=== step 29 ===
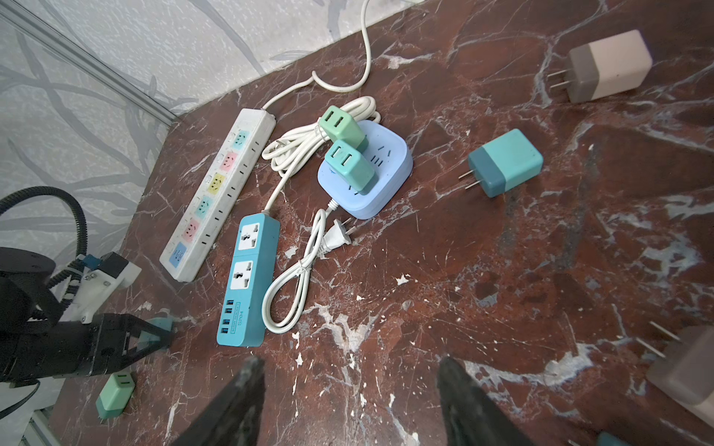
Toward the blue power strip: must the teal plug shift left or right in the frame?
Left

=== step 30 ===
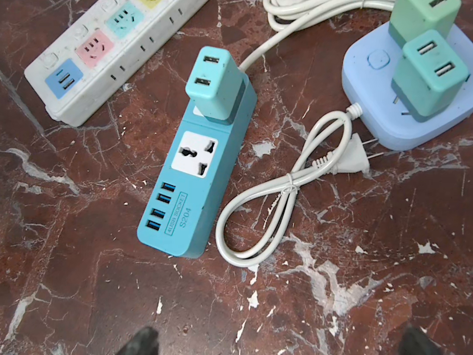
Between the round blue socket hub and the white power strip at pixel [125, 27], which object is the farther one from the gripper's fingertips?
The white power strip

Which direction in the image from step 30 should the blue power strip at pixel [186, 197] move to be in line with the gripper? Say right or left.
Right

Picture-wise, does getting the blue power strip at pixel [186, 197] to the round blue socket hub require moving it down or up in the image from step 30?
Up

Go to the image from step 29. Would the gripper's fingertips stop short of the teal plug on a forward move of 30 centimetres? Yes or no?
No

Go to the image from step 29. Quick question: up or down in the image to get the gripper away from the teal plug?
Down

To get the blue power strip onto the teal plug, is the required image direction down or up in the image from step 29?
Up

